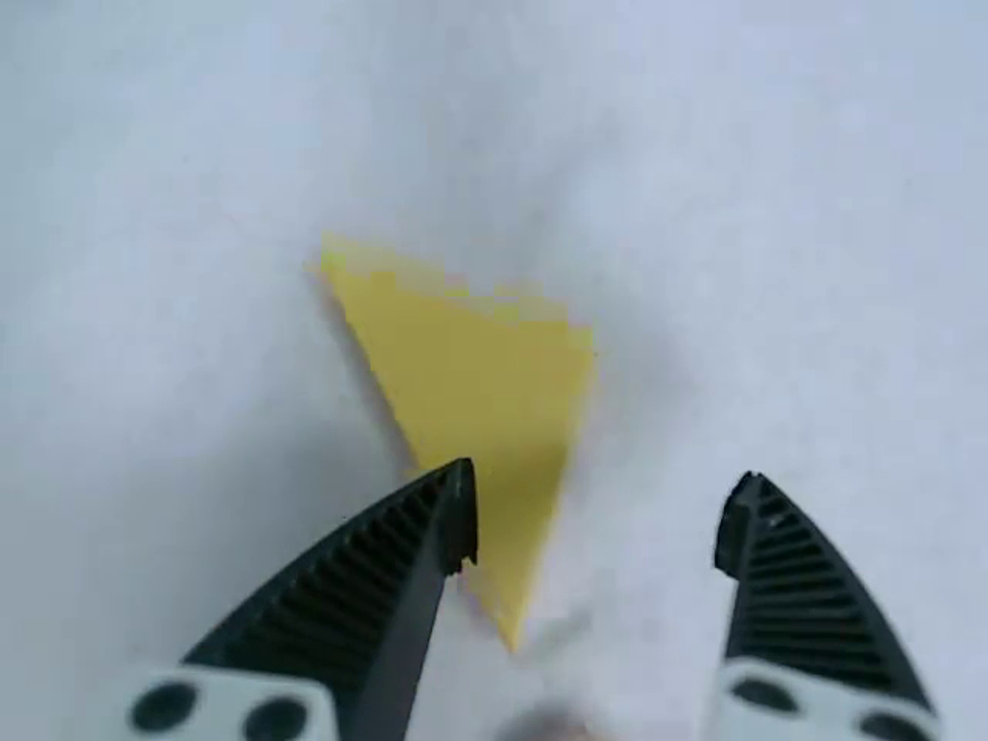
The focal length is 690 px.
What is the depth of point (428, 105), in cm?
16.7
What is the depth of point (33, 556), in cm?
15.3
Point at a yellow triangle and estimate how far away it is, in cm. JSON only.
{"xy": [482, 377], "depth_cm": 15.8}
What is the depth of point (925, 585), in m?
0.152
